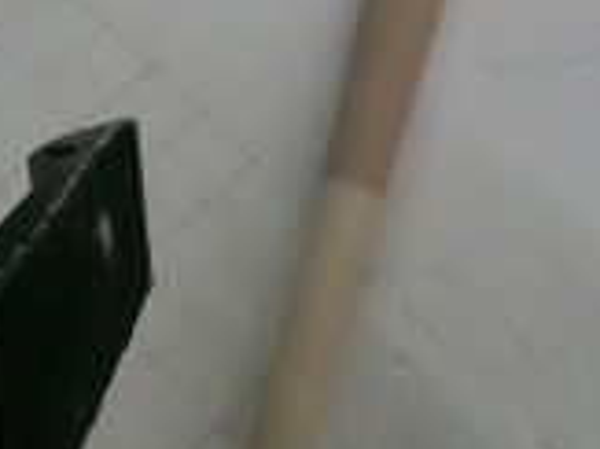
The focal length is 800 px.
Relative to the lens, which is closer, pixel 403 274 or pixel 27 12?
pixel 403 274

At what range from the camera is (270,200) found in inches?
7.41

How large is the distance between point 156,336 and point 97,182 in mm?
93

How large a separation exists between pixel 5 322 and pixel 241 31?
0.15 metres

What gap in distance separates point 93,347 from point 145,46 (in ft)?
0.45

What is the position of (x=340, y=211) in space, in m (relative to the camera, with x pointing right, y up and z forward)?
(0.009, 0.003, 0.184)

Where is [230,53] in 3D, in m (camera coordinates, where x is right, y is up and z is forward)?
(-0.018, 0.045, 0.207)

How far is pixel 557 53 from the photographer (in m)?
0.20

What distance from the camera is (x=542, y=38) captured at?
207mm

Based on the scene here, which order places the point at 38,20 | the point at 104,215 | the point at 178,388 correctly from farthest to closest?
1. the point at 38,20
2. the point at 178,388
3. the point at 104,215

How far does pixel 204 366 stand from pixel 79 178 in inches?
3.77

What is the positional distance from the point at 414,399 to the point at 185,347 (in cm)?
4.9

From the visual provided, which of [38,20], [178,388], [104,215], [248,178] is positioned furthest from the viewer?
[38,20]

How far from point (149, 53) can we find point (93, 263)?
0.13 metres

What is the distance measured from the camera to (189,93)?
0.660 feet

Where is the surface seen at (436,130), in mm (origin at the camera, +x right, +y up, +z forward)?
(34, 23, 196)

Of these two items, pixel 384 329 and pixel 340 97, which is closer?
pixel 384 329

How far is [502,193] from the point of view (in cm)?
18.8

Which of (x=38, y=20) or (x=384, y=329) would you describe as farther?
(x=38, y=20)

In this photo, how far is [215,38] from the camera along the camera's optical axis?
0.21 m

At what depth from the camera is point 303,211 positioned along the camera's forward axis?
18.7 cm

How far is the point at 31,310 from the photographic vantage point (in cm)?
7.3

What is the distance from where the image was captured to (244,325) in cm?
17.6
